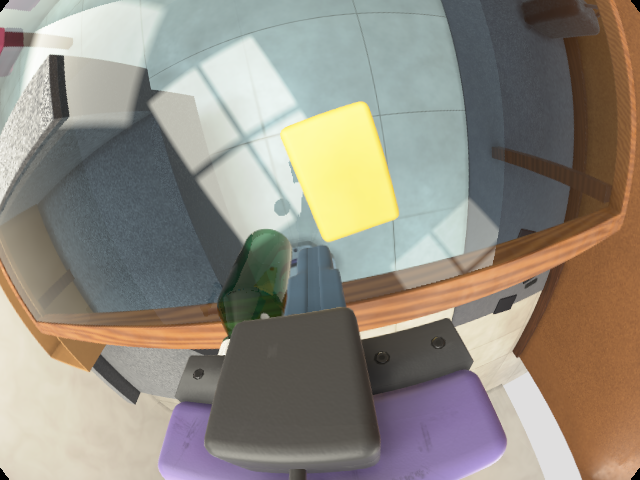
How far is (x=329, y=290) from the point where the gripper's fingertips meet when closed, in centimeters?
5.0

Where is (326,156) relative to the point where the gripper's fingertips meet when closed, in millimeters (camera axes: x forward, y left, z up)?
(55, -8, 95)

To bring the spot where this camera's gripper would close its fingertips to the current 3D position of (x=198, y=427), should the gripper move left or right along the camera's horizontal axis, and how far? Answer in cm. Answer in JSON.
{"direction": "left", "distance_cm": 3.3}

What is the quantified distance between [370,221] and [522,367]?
4174mm

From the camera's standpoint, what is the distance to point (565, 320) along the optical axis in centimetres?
118.0

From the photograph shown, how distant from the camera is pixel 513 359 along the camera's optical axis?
6.785ft

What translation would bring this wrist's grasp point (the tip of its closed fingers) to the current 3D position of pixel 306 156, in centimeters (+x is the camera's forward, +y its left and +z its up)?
(5.4, 1.1, 9.4)

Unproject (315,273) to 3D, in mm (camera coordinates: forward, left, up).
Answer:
(124, 2, -18)

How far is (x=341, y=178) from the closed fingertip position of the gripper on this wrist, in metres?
0.103

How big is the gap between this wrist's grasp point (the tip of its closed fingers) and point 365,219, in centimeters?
10.6

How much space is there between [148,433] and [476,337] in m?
4.002

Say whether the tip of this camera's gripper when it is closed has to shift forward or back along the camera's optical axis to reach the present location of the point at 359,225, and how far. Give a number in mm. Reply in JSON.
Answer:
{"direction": "forward", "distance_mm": 89}

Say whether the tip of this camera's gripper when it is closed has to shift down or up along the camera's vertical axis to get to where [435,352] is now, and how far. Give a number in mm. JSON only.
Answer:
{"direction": "down", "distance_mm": 16}

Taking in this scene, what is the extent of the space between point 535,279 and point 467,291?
1875 mm

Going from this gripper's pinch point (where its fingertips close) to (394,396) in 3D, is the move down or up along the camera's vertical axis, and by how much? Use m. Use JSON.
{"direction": "down", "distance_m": 0.024}

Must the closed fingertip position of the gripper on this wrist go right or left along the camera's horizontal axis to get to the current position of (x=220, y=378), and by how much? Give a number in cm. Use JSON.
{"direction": "left", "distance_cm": 1.9}

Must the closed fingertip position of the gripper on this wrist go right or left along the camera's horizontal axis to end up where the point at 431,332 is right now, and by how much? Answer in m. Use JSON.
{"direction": "right", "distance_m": 0.037}

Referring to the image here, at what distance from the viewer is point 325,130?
20.1cm

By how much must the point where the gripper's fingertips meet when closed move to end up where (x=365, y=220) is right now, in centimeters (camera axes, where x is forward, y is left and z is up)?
(8.7, -4.9, 3.7)

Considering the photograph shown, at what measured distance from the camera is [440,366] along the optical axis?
0.174ft
